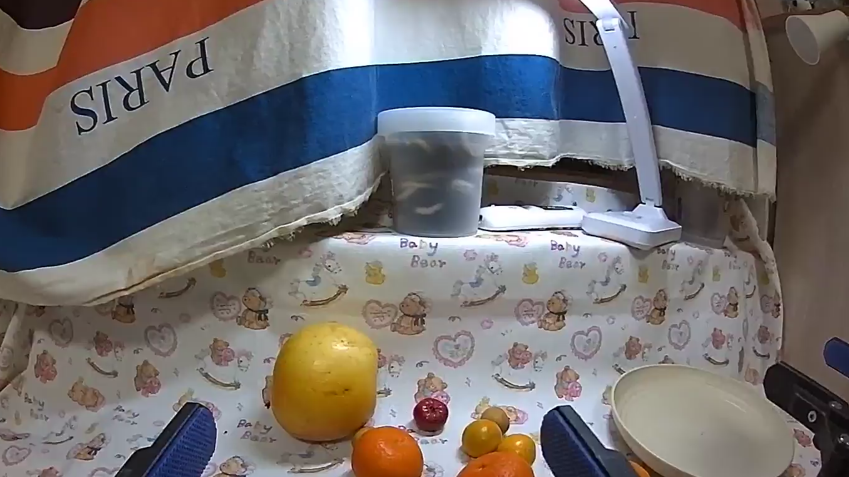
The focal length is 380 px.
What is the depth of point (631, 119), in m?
0.300
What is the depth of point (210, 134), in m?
0.244
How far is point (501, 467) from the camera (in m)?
0.192
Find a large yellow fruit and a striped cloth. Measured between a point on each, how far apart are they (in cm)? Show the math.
Large yellow fruit: at (323, 395), depth ≈ 24.2 cm
Striped cloth: at (177, 61), depth ≈ 22.6 cm
Gap in the image plane ≈ 27.1 cm
Depth gap = 24.2 − 22.6 = 1.6 cm
Distance = √(gap in the image plane² + depth gap²) = √(27.1² + 1.6²) = 27.1 cm
